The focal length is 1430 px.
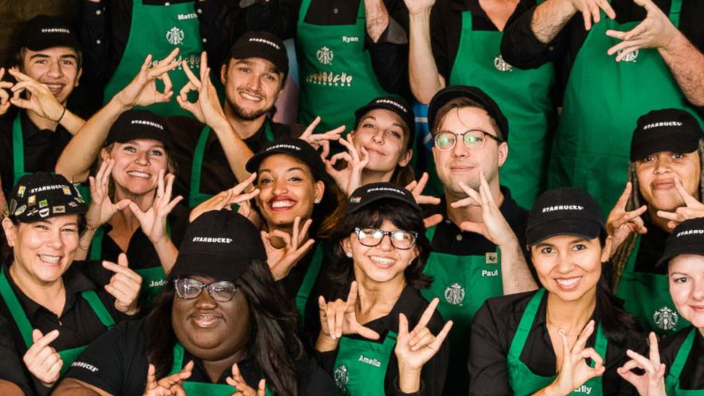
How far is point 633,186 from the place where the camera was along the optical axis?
442 cm

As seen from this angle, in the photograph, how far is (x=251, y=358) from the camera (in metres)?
3.63

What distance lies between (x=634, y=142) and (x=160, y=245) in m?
1.50

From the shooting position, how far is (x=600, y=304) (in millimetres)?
3898

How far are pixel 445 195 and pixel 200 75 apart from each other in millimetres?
1201

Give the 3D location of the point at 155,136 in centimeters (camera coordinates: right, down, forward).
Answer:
(-65, -20, 473)

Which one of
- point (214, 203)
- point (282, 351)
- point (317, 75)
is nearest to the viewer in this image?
point (282, 351)

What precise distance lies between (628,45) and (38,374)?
7.20ft

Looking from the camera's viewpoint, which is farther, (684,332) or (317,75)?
(317,75)

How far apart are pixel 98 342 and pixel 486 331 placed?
1.05 meters

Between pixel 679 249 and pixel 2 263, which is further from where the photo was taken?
pixel 2 263

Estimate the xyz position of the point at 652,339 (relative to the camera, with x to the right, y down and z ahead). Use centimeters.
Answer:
(76, 36, 362)

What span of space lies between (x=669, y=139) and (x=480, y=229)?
62 centimetres

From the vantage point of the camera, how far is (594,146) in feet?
16.6

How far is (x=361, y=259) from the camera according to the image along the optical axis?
3962 millimetres

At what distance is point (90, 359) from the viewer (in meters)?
3.67

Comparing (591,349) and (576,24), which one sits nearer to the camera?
(591,349)

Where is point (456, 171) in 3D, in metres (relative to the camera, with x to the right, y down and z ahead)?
(0.32, -0.08, 4.40)

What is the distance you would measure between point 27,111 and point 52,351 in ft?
5.45

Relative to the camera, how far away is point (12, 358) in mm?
3792

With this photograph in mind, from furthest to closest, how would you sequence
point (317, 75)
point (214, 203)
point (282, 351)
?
point (317, 75), point (214, 203), point (282, 351)

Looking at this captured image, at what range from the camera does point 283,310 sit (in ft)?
12.0

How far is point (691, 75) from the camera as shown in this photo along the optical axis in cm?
486
